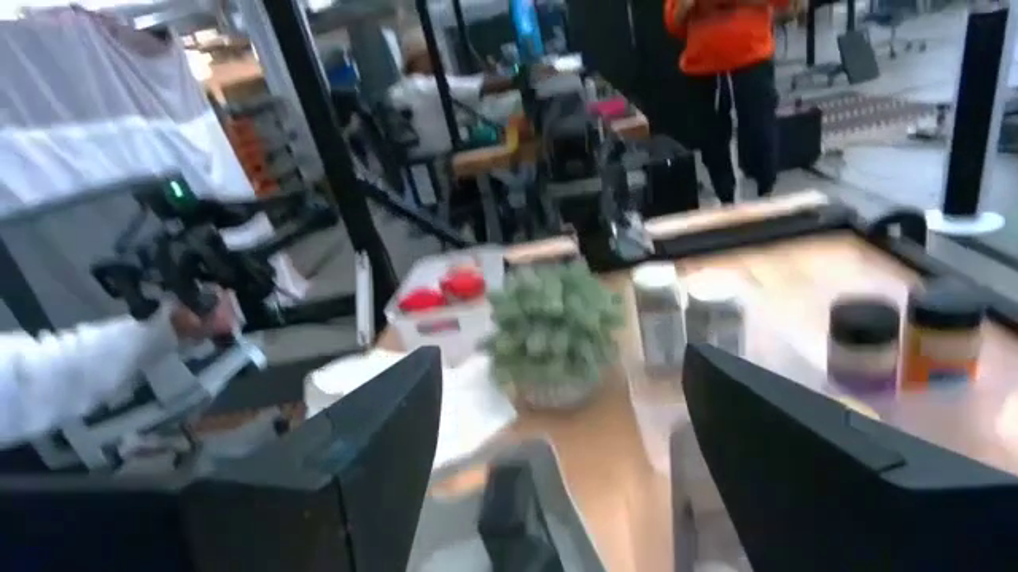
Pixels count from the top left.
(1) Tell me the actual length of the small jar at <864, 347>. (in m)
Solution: roughly 0.072 m
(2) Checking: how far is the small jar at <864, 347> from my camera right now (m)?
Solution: roughly 0.382 m
